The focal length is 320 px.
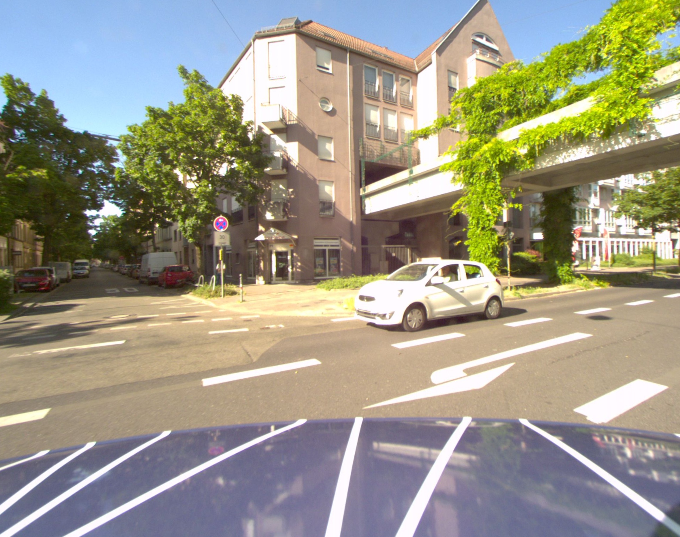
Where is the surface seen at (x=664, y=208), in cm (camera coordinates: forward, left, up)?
(1763, -1915, 356)

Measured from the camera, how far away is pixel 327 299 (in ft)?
41.1

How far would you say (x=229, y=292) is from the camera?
45.9 feet

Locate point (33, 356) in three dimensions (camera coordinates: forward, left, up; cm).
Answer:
(616, 547, -156)

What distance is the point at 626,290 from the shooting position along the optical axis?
587 inches

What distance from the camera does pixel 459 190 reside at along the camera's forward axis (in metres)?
14.1

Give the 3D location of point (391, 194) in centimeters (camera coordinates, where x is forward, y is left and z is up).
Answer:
(1829, -304, 429)

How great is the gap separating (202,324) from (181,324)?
522mm

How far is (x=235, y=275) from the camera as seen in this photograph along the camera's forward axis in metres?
23.9

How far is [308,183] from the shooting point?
1945 cm

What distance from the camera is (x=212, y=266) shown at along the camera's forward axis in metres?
29.9

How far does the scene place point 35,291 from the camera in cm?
1960

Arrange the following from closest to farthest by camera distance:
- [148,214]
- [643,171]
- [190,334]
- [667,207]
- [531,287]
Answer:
1. [190,334]
2. [643,171]
3. [531,287]
4. [667,207]
5. [148,214]

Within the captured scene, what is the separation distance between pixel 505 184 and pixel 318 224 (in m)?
11.0

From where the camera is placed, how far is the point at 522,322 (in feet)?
26.6

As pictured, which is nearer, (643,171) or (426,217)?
(643,171)

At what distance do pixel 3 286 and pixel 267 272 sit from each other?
10.8 m

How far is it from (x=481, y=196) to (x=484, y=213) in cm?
62

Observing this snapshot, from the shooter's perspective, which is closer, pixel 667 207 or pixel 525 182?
pixel 525 182

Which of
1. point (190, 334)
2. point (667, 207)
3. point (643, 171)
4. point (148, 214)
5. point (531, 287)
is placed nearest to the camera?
point (190, 334)

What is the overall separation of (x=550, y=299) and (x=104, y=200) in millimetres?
34618

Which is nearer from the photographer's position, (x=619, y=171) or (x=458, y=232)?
(x=619, y=171)

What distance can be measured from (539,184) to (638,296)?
6157 millimetres
